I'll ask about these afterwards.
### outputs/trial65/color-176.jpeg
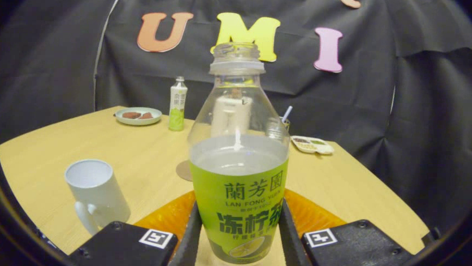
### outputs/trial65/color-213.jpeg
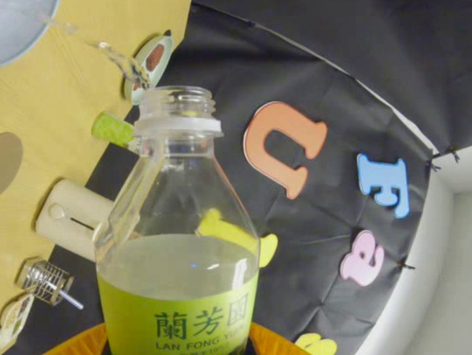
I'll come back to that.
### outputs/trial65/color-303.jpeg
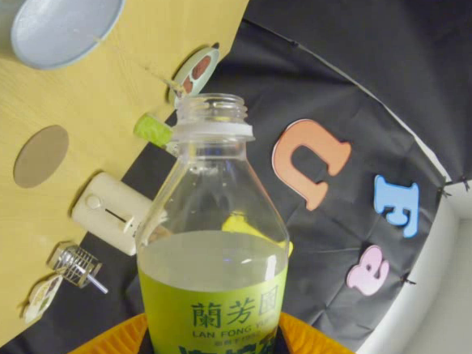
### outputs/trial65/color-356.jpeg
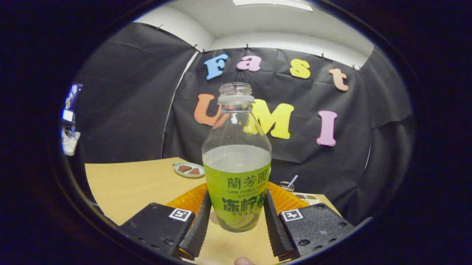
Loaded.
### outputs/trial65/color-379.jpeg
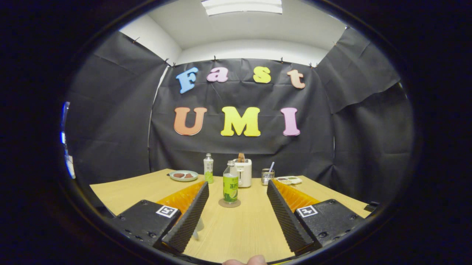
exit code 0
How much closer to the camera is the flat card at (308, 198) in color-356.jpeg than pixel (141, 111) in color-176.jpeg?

28.4 cm.

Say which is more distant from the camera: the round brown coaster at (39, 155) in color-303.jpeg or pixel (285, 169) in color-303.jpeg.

Pixel (285, 169) in color-303.jpeg.

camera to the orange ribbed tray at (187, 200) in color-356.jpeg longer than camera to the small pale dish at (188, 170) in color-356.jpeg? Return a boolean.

False

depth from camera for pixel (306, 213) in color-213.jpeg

94.1 cm.

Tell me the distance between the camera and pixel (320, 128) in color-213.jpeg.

97.9 cm.

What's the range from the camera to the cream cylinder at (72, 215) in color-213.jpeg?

43.5 cm.

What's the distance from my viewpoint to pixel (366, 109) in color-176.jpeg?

69.5 cm.

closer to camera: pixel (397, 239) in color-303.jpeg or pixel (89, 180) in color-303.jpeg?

Pixel (89, 180) in color-303.jpeg.

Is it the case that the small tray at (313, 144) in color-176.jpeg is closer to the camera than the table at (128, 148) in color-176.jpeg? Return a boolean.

False

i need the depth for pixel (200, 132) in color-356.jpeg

89.5 cm.

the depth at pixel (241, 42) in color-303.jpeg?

86.9 cm.

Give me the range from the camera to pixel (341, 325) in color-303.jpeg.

89.2 cm.

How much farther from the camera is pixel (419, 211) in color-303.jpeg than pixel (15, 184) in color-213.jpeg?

67.8 cm.

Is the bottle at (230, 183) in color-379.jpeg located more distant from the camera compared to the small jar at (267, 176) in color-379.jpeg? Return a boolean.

False

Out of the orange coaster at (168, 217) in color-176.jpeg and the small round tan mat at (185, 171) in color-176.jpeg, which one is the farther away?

The small round tan mat.

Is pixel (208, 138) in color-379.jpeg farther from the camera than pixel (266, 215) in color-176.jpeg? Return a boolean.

True

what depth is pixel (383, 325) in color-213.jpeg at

106.2 cm.

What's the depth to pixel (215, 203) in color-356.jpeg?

10.3 cm.

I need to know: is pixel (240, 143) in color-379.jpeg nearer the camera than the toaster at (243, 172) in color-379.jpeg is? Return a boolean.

False

